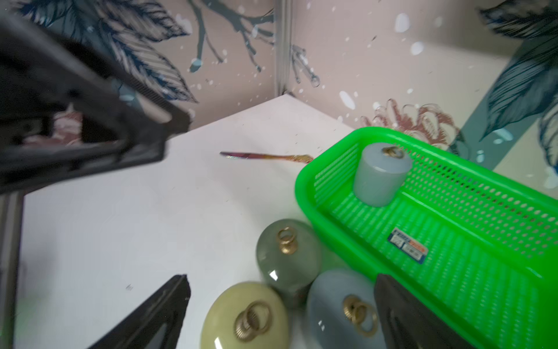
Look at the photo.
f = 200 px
Input: Quick one: depth of the bright green basket, in cm? Answer in a sentence.
Output: The depth of the bright green basket is 32.8 centimeters.
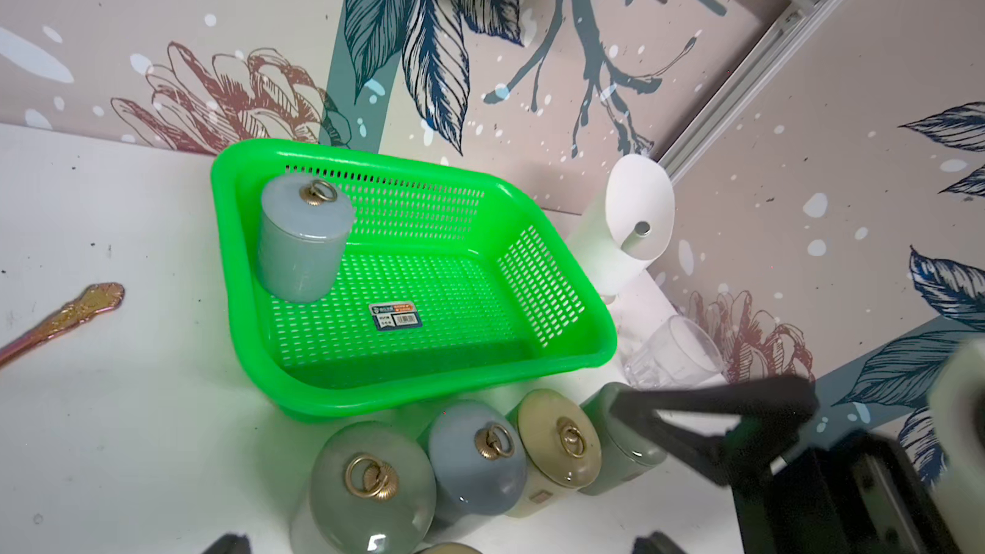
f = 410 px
Input: Quick one: depth of the grey tea canister, in cm? Answer in a sentence.
Output: The depth of the grey tea canister is 34.4 centimeters.
